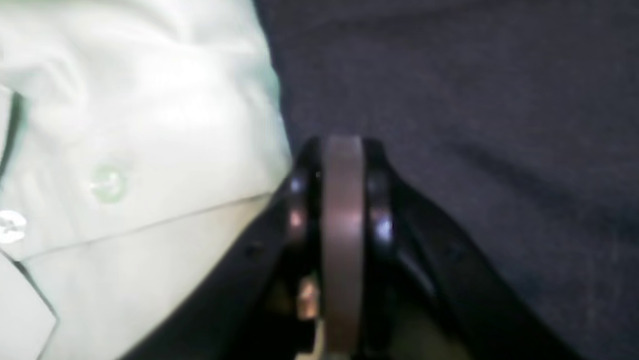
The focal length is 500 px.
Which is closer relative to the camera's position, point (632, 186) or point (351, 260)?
point (351, 260)

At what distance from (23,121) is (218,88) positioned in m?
0.070

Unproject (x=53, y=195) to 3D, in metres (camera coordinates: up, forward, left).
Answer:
(-0.005, 0.170, 0.088)

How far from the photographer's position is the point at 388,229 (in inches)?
3.65

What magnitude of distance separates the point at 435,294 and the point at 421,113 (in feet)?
0.342

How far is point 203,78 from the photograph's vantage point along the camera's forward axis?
165mm

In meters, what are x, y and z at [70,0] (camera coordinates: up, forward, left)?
(0.058, 0.170, 0.080)

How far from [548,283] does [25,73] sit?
0.192 meters

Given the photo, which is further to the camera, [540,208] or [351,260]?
[540,208]

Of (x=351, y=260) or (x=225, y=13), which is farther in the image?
(x=225, y=13)

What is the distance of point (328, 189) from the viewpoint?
99 mm

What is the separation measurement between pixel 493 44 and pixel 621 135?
0.052 m

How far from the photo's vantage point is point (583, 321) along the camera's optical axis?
16.3cm

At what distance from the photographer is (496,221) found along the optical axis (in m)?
0.167

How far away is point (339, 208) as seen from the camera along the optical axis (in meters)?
0.096

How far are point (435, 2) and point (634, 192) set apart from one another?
9.2 cm

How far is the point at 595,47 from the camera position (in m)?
0.159

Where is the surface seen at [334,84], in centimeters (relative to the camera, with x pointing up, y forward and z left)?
(3.3, 17.5, -0.6)

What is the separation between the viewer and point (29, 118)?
0.177 m

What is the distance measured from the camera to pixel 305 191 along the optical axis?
0.101 meters

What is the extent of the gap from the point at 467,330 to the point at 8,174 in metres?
0.172
